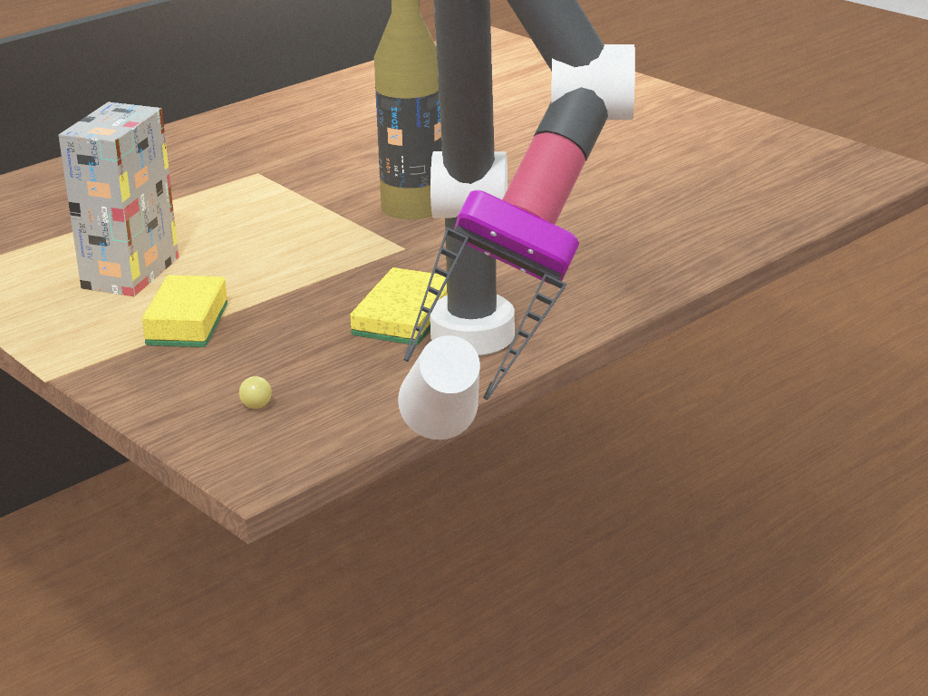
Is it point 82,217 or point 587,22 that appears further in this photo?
point 82,217

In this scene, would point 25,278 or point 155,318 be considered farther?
point 25,278

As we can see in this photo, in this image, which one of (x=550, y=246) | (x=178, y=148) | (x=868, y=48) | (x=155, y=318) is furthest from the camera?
(x=868, y=48)

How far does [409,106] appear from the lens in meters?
1.87

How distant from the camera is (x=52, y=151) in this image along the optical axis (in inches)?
91.65

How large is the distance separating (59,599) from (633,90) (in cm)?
128.1

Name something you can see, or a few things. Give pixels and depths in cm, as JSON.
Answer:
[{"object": "box", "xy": [120, 198], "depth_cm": 172.1}, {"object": "cup", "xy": [441, 389], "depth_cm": 128.3}]

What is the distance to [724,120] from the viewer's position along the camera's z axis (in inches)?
86.72

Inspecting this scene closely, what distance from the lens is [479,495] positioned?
251.4cm

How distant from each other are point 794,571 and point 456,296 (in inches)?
36.03

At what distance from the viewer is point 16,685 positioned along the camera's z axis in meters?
2.15

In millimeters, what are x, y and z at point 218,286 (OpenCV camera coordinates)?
(-255, -64, 1722)

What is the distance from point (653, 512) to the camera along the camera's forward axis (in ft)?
8.09

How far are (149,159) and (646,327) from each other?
55.7cm

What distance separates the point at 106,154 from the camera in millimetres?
1701

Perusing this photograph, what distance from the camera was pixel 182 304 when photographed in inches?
66.46

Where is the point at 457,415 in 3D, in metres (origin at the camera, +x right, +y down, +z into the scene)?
(-0.005, 0.054, 1.333)

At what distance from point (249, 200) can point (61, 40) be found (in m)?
0.47
